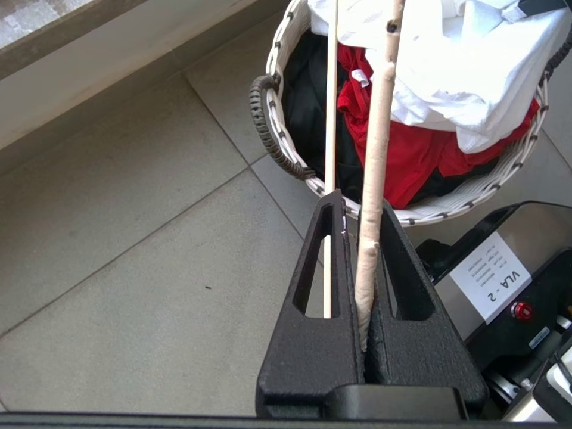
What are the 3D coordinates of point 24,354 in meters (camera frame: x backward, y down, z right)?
(-0.724, 0.249, -0.463)

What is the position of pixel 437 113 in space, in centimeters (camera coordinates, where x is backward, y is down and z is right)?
(-38.9, -10.4, 15.5)

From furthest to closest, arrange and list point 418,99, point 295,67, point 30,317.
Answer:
point 30,317, point 295,67, point 418,99

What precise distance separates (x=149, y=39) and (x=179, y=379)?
0.61 meters

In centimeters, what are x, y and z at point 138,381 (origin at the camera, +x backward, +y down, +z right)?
(-73.6, 31.0, -27.2)

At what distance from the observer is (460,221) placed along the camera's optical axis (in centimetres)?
79.3

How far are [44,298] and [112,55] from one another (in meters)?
0.44

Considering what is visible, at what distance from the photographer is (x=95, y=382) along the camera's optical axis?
73.0cm

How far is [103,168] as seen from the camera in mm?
758

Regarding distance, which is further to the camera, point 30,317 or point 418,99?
point 30,317

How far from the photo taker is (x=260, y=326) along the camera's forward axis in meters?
0.76

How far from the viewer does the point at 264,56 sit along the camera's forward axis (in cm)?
80.5

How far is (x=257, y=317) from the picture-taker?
76.5 cm

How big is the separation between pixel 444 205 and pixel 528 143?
13.2 cm

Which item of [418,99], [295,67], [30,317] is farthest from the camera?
[30,317]

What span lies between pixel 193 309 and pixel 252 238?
0.570ft

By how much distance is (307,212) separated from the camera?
0.79m

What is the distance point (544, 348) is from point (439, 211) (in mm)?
294

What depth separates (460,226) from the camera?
0.79 metres

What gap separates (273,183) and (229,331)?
302mm

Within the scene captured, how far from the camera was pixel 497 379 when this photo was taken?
0.59 metres

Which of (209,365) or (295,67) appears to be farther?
(209,365)

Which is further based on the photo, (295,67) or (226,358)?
(226,358)
